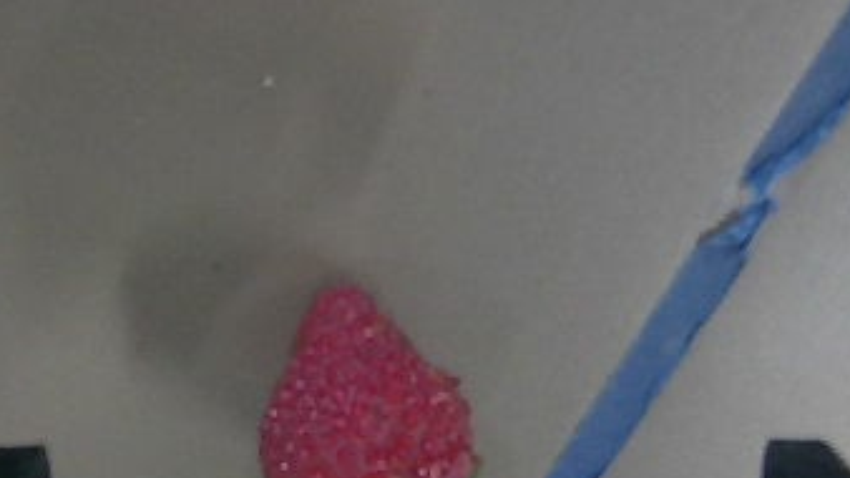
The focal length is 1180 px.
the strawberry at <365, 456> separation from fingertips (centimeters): 0.5
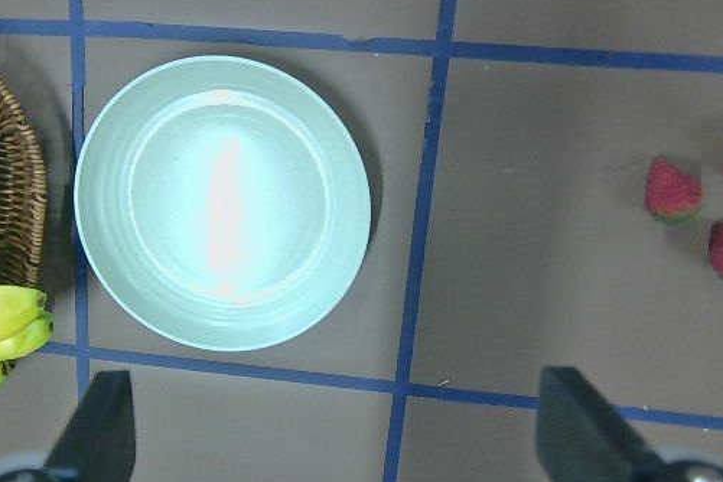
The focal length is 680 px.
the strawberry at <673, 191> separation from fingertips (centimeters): 33.2
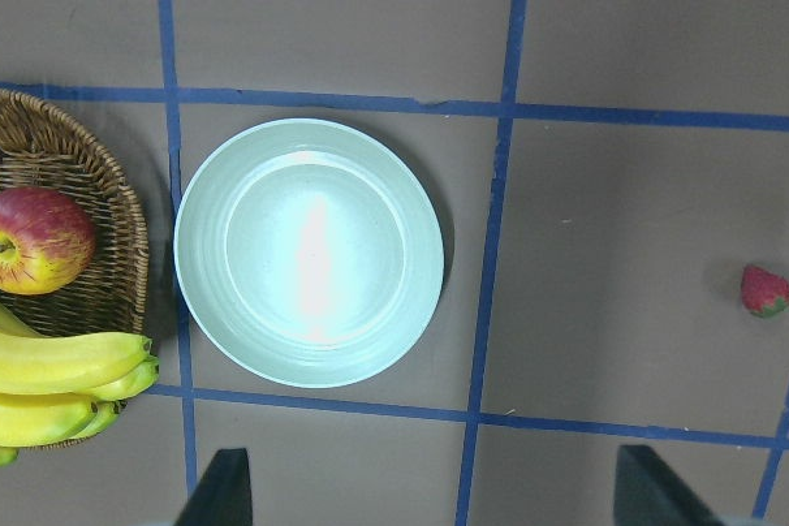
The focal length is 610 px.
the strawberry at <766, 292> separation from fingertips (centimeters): 36.0
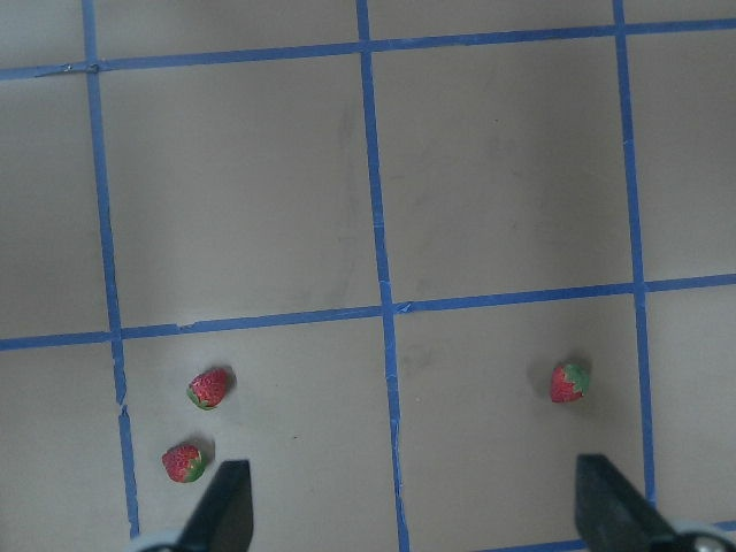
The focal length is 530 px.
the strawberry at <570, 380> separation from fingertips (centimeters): 35.1
